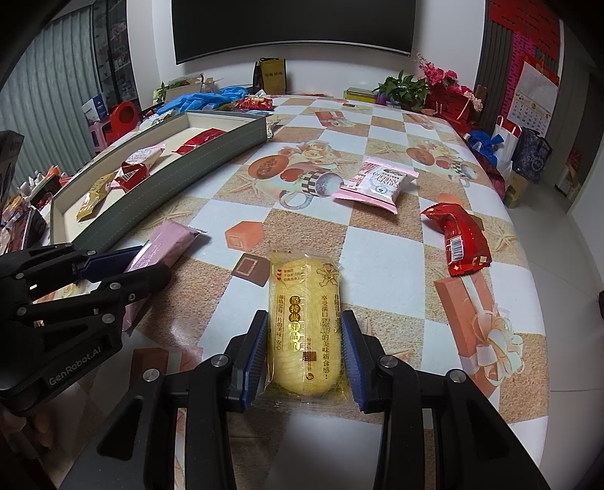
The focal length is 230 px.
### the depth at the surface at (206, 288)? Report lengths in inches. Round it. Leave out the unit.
5

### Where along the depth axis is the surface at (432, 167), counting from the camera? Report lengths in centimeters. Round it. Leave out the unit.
24

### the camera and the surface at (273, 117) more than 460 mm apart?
No.

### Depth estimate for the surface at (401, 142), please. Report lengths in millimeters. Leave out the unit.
281

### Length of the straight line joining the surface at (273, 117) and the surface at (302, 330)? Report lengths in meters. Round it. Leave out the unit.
0.36

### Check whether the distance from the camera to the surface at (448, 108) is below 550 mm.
No.

